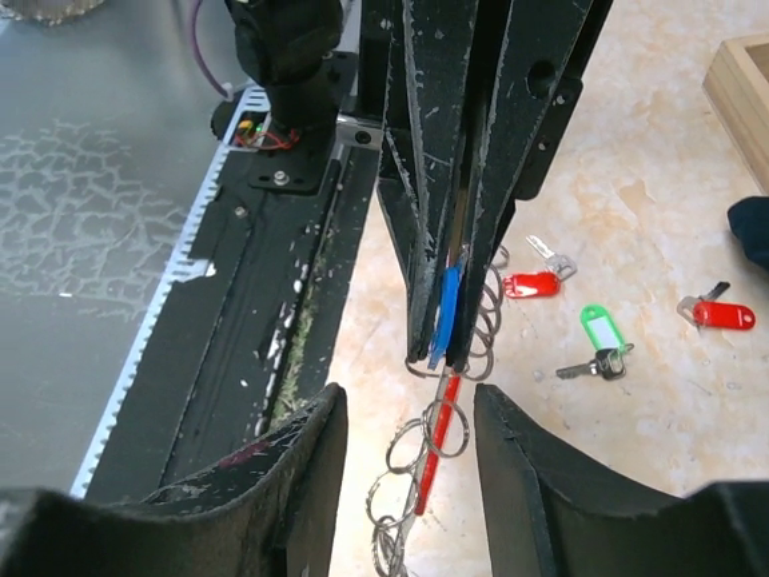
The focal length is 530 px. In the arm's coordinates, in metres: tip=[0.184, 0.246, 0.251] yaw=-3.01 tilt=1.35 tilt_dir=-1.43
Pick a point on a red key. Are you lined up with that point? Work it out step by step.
Red key: at (521, 286)
Where the gripper would land if lowered vertically: (432, 511)
Offset right in the picture ≈ 0.076 m
Offset up in the picture ≈ 0.177 m
Picture right, in the arm's axes = (cos(yaw), sin(yaw)) = (cos(-3.01), sin(-3.01)) = (-0.991, -0.131)
Picture up, in the arm's axes = (-sin(yaw), cos(yaw)) = (0.131, -0.991)
Move = offset right · picture right + offset up · picture up = 0.076 · (-0.991, -0.131) + 0.177 · (0.131, -0.991) = (-0.052, -0.185) m
Target = tip + move = (0.184, 0.246) + (-0.052, -0.185) = (0.132, 0.061) m
Length of the move = √((-0.052)² + (-0.185)²) = 0.192 m
Lined up (within 0.02 m)? 0.192 ≥ 0.02, so no
